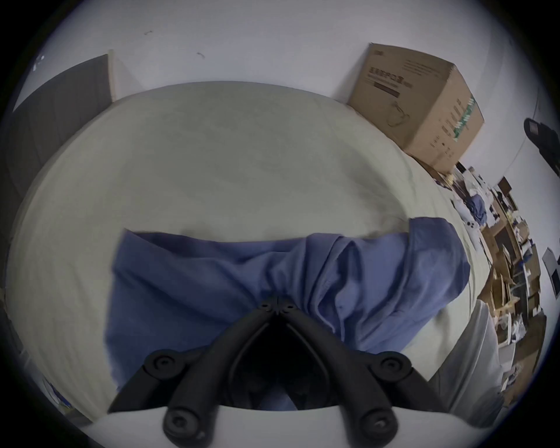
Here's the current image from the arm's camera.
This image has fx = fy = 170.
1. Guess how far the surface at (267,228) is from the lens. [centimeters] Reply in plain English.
Maybe 16.5 cm.
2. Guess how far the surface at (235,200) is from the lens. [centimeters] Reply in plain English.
Maybe 17.7 cm.
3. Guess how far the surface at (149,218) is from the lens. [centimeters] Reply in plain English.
Maybe 14.0 cm.
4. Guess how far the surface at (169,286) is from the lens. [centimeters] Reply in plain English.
Maybe 10.4 cm.
